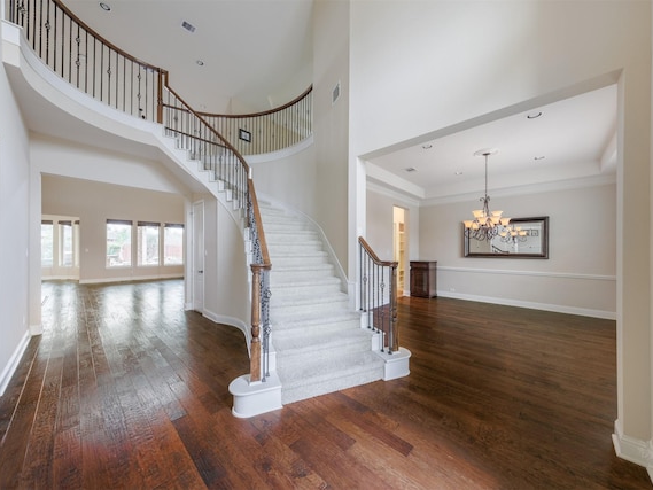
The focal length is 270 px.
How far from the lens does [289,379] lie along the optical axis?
7.92ft

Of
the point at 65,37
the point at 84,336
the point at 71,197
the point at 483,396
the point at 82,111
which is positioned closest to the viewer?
the point at 483,396

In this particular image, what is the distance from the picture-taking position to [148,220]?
1059 cm

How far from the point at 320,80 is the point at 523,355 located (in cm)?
515

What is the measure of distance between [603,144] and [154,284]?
39.9 ft

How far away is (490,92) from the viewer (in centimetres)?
226

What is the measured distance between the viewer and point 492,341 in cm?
370

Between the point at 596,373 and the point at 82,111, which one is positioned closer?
the point at 596,373

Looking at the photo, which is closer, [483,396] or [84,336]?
[483,396]

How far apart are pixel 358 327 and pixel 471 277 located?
4.69m

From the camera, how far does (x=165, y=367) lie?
2985mm

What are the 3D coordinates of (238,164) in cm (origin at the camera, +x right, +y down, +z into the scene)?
(-169, -155, 523)

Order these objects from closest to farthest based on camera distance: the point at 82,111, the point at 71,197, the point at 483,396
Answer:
the point at 483,396
the point at 82,111
the point at 71,197

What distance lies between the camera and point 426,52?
2.77 meters

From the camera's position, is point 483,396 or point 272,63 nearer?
point 483,396

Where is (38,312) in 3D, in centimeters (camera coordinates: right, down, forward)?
(-428, 101, 416)

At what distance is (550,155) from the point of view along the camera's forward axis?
15.3 ft

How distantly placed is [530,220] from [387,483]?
6.19 m

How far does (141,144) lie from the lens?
4.03 meters

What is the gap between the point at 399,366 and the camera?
276cm

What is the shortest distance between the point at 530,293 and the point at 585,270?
105 centimetres

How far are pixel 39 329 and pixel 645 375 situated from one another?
6.74 metres

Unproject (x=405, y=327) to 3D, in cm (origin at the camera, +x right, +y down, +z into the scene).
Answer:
(132, 137, 437)
